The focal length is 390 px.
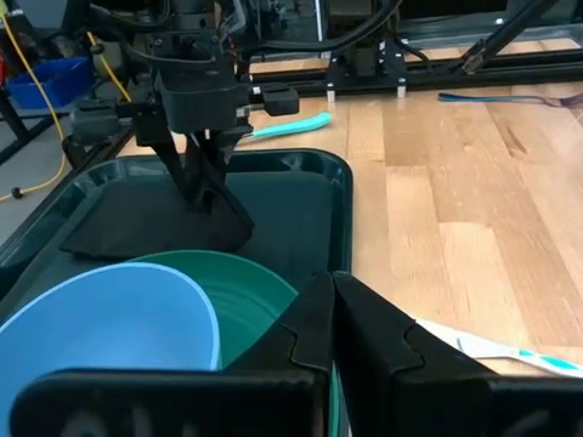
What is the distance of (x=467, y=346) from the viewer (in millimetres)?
283

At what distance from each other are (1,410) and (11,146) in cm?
290.1

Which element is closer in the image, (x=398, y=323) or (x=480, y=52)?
(x=398, y=323)

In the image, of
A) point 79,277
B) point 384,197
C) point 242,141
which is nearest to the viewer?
point 79,277

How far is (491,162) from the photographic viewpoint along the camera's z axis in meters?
0.45

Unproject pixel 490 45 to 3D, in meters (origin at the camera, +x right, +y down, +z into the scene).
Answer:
(0.283, -0.247, 0.566)

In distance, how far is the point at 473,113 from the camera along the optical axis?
1.735 feet

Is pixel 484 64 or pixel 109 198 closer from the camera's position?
pixel 109 198

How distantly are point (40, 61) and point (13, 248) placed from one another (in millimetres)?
3400

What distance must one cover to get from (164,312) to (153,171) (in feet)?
0.89

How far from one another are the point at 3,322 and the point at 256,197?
0.27m

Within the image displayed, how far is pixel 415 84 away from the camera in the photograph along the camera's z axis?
0.59m

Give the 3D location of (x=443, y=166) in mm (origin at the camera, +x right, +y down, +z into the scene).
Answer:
(173, -58, 450)

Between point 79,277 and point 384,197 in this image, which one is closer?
point 79,277

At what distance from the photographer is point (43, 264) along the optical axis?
39.9cm

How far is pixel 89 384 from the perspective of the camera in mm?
35

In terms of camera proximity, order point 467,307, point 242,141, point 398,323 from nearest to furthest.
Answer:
1. point 398,323
2. point 467,307
3. point 242,141

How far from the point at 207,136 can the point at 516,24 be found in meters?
0.47

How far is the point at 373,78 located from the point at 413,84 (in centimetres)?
6.0

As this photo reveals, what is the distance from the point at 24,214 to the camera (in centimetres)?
195.4

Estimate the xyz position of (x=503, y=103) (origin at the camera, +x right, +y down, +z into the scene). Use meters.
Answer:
(0.287, -0.155, 0.538)

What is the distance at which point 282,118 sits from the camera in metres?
0.59

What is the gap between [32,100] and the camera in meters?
2.81
